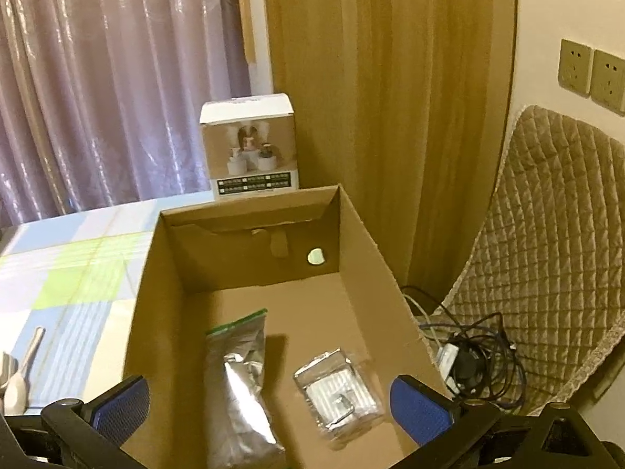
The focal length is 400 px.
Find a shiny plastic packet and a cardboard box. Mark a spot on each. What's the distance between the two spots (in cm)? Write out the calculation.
Shiny plastic packet: pixel (344, 406), depth ≈ 34.7 cm
Cardboard box: pixel (248, 135), depth ≈ 52.1 cm
Difference in the image plane ≈ 33.4 cm
Depth difference = 52.1 − 34.7 = 17.4 cm
Straight-line distance = √(difference in the image plane² + depth difference²) = √(33.4² + 17.4²) = 37.7 cm
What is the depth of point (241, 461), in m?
0.297
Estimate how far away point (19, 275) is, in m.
0.594
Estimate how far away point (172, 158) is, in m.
1.535
